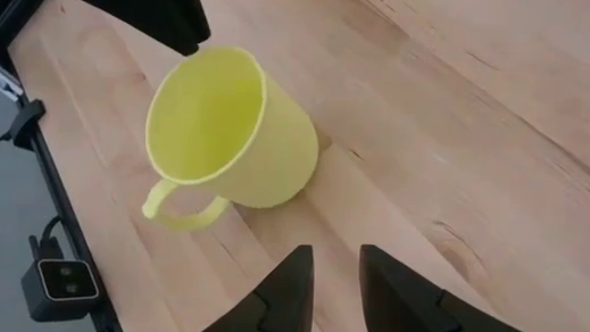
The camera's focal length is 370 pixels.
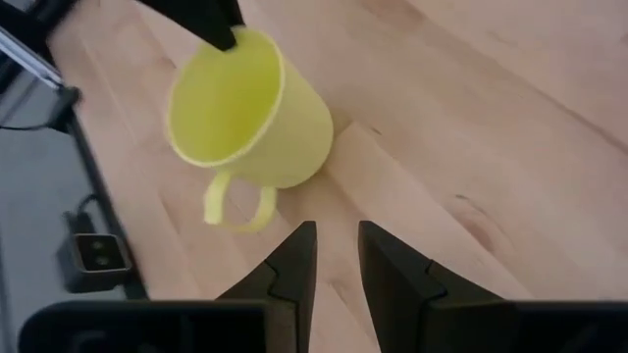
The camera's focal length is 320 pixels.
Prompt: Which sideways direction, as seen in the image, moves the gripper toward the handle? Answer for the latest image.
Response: left

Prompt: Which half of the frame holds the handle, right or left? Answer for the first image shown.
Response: left

